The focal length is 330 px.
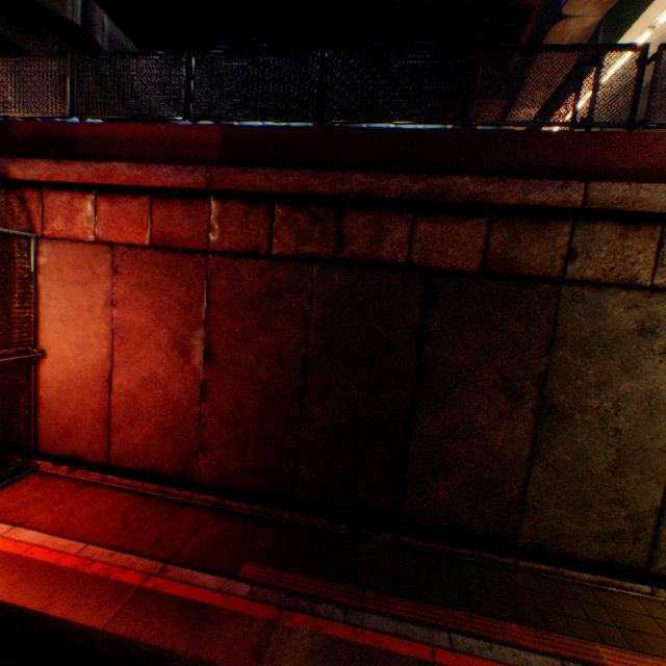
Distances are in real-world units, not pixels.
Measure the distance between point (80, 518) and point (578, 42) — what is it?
63.9 feet

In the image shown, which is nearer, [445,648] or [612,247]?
[445,648]

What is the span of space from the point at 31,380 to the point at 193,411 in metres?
3.79

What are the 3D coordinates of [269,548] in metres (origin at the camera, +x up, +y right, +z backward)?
(-3.62, -1.07, -5.58)

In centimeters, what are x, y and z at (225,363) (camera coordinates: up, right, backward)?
(-59, -206, -638)

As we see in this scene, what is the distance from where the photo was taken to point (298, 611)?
4.52 m

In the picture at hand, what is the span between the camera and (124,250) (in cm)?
647

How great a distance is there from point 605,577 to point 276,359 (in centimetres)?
657

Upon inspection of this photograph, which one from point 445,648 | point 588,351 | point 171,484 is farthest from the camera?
point 171,484

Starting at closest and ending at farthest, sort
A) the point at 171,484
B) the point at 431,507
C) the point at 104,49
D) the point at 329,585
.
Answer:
1. the point at 329,585
2. the point at 431,507
3. the point at 171,484
4. the point at 104,49

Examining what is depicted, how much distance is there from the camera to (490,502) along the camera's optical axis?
5785 millimetres

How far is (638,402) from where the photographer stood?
5254mm

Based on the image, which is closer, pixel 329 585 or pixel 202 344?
pixel 329 585

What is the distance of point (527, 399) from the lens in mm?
5531

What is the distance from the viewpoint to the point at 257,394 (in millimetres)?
6316

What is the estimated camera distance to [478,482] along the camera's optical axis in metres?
5.79

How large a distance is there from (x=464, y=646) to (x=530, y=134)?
7.38 m

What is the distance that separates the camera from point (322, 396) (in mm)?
6105

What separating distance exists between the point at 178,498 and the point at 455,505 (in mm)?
5283

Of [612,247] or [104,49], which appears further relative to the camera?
[104,49]

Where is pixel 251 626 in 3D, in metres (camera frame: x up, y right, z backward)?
(-3.75, -1.04, -4.25)

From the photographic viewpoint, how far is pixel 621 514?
5.46m

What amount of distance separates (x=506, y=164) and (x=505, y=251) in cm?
141
